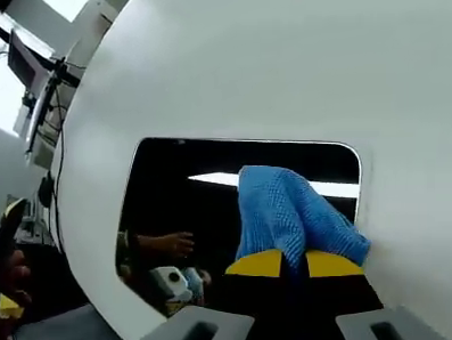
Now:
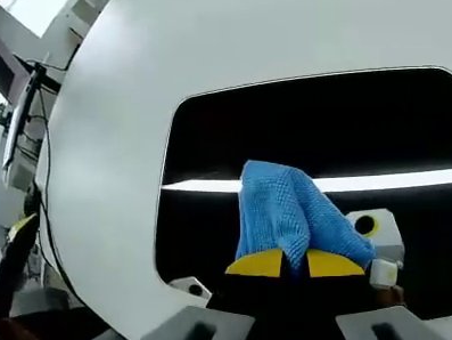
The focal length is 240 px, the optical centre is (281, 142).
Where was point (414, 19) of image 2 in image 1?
[343, 73]
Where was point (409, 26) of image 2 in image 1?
[332, 84]
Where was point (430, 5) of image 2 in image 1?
[374, 50]
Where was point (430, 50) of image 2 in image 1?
[344, 118]
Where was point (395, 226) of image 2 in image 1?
hidden
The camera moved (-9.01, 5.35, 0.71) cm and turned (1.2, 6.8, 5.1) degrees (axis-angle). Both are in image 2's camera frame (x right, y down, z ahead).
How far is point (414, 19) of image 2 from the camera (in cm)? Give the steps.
Same point in image 1: (343, 73)
Lens distortion: too large to triangulate
Depth by eye ≈ 15.6 cm
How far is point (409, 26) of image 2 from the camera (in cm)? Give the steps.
Same point in image 1: (332, 84)
Lens distortion: too large to triangulate
Depth by eye ≈ 15.5 cm
